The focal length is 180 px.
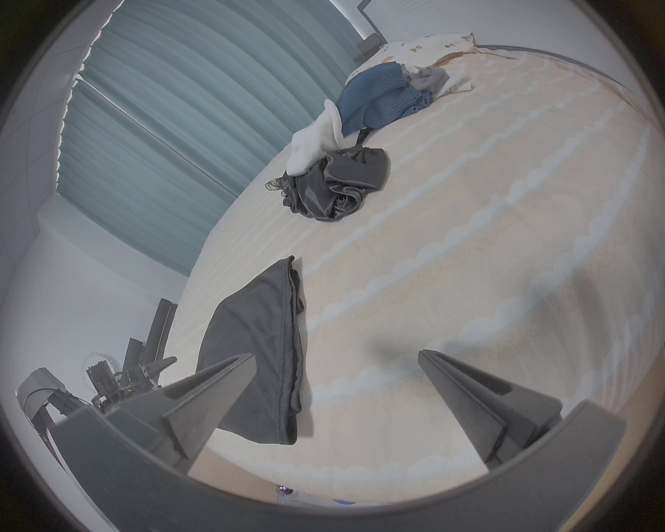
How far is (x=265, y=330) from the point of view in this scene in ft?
0.731

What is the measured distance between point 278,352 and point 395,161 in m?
0.305

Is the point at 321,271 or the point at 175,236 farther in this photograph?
the point at 175,236

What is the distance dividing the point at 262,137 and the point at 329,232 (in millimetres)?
1520

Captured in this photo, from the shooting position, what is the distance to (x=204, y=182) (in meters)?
1.386

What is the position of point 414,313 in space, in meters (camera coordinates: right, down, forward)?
(0.066, 0.037, 0.133)

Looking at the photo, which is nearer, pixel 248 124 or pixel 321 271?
pixel 321 271

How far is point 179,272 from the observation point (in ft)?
7.025

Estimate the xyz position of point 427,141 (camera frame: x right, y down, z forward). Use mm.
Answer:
(142, -185, 213)

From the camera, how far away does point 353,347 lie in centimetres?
15.3

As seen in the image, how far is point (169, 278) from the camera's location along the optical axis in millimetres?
1983

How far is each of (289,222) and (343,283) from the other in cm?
22.1

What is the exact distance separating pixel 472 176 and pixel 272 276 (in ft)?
0.945

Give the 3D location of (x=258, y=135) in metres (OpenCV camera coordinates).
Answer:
(-0.606, -1.073, 1.213)

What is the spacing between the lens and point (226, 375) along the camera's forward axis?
0.214ft

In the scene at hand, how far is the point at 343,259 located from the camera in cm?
21.4

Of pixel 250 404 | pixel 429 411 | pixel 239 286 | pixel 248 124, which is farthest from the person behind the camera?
pixel 248 124

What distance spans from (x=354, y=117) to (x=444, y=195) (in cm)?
26.2

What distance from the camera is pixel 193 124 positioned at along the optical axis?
0.979 metres

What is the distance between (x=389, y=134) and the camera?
0.291 m

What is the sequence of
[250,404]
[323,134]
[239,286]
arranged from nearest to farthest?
1. [250,404]
2. [323,134]
3. [239,286]

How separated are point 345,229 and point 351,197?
47mm

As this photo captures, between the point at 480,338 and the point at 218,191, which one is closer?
the point at 480,338
